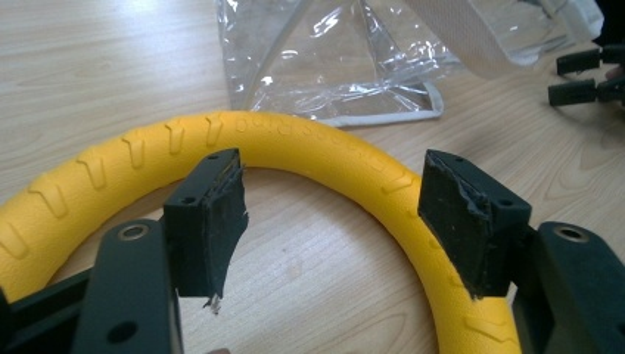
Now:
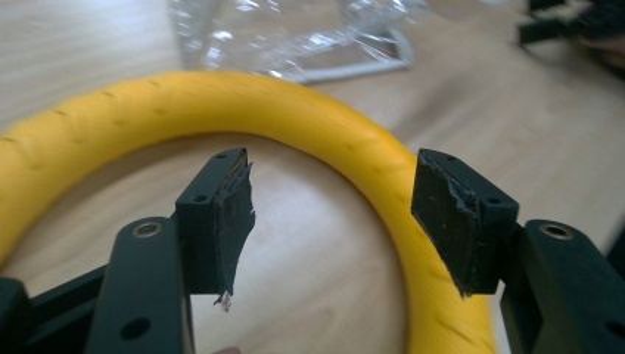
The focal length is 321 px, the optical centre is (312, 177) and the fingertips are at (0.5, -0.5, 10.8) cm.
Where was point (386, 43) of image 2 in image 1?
[419, 94]
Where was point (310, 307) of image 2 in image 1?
[337, 349]
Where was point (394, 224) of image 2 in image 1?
[419, 260]
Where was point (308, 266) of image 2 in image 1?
[336, 304]
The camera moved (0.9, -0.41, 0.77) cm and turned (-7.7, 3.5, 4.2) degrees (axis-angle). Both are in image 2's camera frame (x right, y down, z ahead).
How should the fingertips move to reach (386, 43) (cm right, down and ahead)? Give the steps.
Match in image 1: (419, 94)
Lens distortion: small
Without the rotation = (419, 94) rotated by (7.7, -3.5, -4.2) degrees = (394, 41)
Parallax in x = 394 - 386 = 8 px, too small to triangulate
Estimated depth ~ 31.1 cm
Right of the camera = (x - centre x) * depth / focal length = (386 - 312) * 31.1 / 321 = 7.2 cm
Down from the camera = (y - centre y) * depth / focal length = (43 - 177) * 31.1 / 321 = -13.0 cm
Offset = (right, down, depth) - fingertips = (7.2, -13.0, 31.1) - (0.5, -0.5, 10.8) = (6.7, -12.5, 20.3) cm
Is that point where the fingertips would close? no
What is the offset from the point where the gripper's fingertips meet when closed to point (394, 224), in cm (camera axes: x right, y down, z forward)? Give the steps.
Match in image 1: (419, 260)
Lens distortion: small, but the shift is too small to rely on once the turn is undone
Estimated depth ~ 19.8 cm
Right of the camera = (x - centre x) * depth / focal length = (394 - 312) * 19.8 / 321 = 5.1 cm
Down from the camera = (y - centre y) * depth / focal length = (224 - 177) * 19.8 / 321 = 2.9 cm
Offset = (right, down, depth) - fingertips = (5.1, 2.9, 19.8) - (0.5, -0.5, 10.8) = (4.6, 3.4, 9.0) cm
Is that point where the fingertips would close? no
